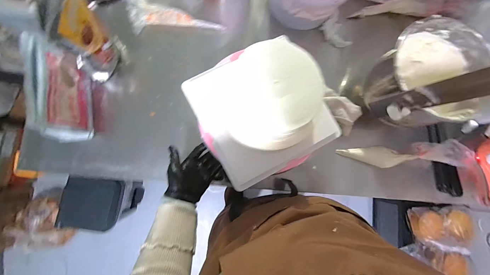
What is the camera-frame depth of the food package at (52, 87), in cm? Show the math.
Edge pixels: (52, 44), (60, 142)
Real size across the view ≈ 22.7 cm
Size in the image = √((60 - 52)² + (142 - 44)²) = 98 px
Focal length ≈ 230 px
Depth = focal length × real size / size in the image = 230 × 22.7 / 98 = 53.3 cm
